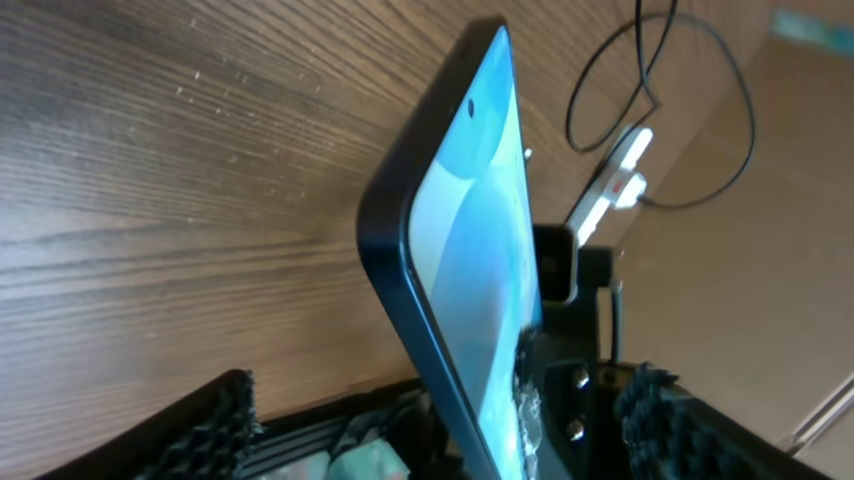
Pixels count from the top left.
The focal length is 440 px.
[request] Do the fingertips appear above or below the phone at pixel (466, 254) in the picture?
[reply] The fingertips appear below the phone at pixel (466, 254) in the picture.
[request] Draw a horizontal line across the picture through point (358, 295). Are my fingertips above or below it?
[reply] The fingertips appear below point (358, 295) in the picture.
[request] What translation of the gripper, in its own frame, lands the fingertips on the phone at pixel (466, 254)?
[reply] It's 8 millimetres right, 34 millimetres up and 1 millimetre forward.
